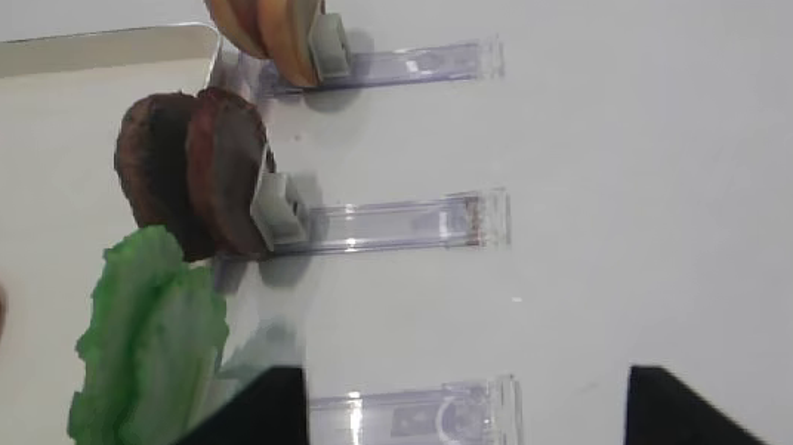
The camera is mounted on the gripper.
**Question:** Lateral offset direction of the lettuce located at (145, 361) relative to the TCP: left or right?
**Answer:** Left

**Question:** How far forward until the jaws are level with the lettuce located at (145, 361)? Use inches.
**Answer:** 5.1 inches

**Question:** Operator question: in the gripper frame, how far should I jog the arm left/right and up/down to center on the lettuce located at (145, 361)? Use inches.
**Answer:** Left by 4.6 inches / down by 2.5 inches

